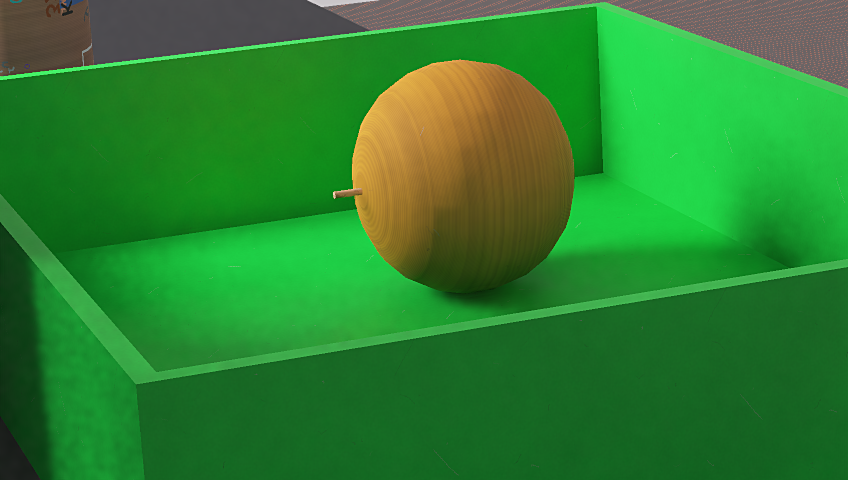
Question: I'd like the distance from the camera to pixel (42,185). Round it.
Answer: approximately 0.99 meters

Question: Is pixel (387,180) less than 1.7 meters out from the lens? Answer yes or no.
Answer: yes

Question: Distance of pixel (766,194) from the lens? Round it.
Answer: approximately 0.93 meters

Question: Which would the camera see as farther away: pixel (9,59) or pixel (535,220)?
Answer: pixel (9,59)

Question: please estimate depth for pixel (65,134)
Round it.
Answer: approximately 0.99 meters

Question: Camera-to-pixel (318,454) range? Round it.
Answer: approximately 0.63 meters

